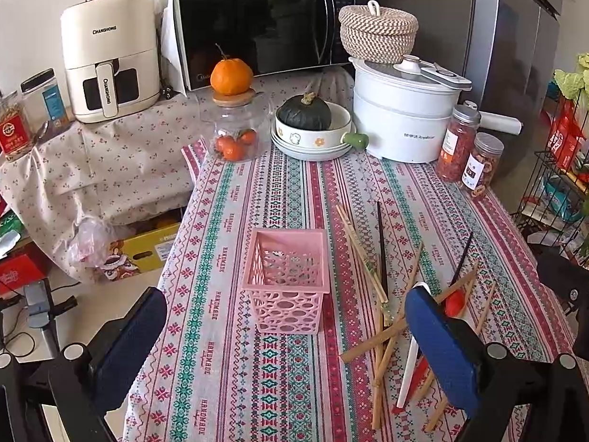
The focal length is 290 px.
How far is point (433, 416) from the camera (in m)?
0.219
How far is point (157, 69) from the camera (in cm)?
59.7
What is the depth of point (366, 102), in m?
0.526
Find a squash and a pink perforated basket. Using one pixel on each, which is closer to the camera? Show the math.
Squash: pixel (304, 112), depth ~ 52.5 cm
Pink perforated basket: pixel (296, 294), depth ~ 25.8 cm
Comparison: 25.8 < 52.5
Closer to the camera: pink perforated basket
